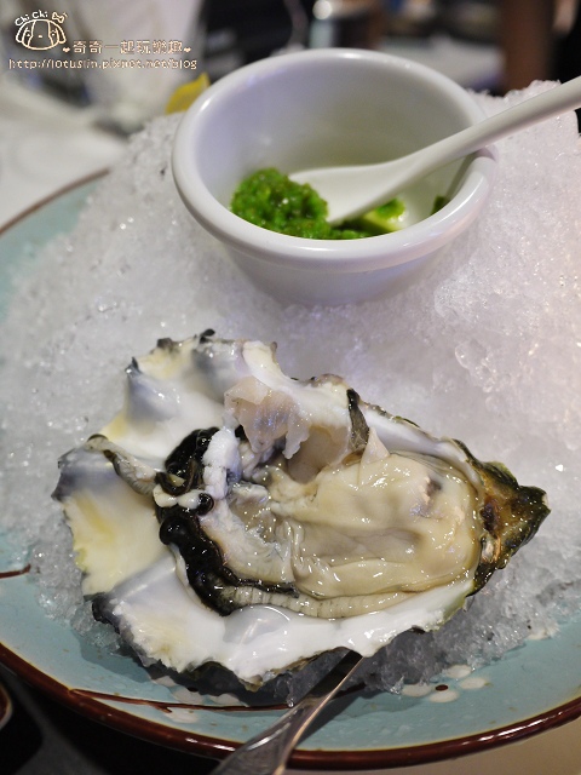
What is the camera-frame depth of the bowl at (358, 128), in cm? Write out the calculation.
Opposite edges: (172, 172), (495, 172)
Physical span across the line of sight ≈ 8.9 cm
Apparent span = 495 - 172 = 323 px
Focal length ≈ 630 px
Depth = focal length * physical span / apparent span = 630 * 8.9 / 323 = 17.4 cm
